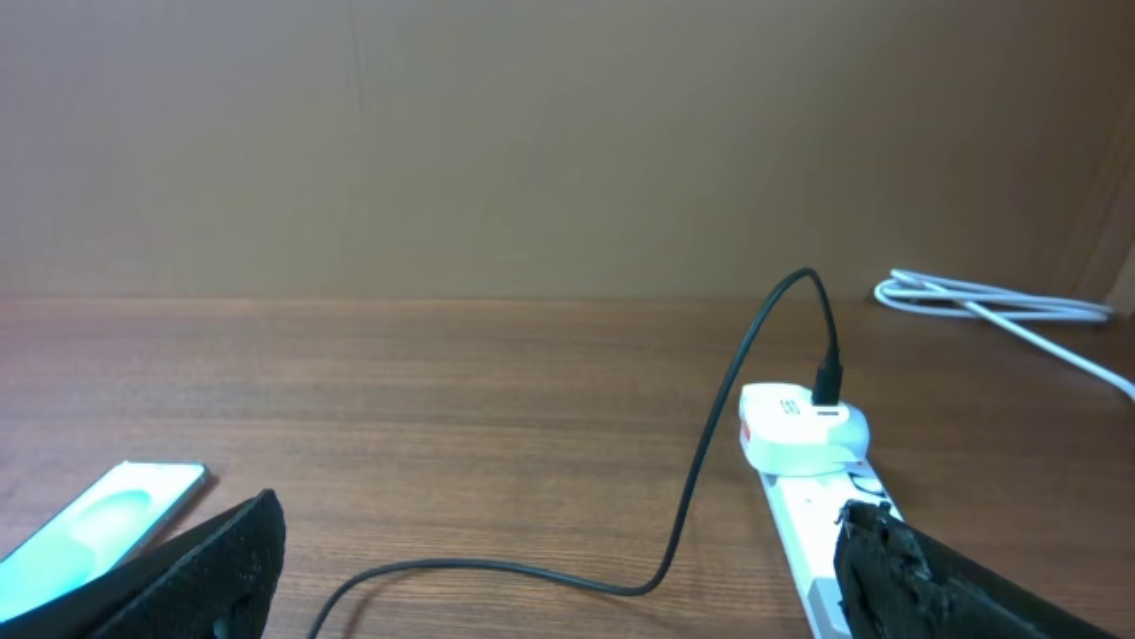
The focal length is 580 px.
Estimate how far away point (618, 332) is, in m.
0.57
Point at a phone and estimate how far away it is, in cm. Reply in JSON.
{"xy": [125, 508], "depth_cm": 34.7}
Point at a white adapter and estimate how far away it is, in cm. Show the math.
Location: (806, 441)
Edges: (775, 519), (878, 480)
Size in the image = √((878 − 775)² + (519 − 480)²) = 110 px
Physical size ≈ 6.6 cm
Depth = focal length × physical size / size in the image = 580 × 6.6 / 110 = 34.8 cm
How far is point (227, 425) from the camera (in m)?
0.44
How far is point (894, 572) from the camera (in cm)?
7.9
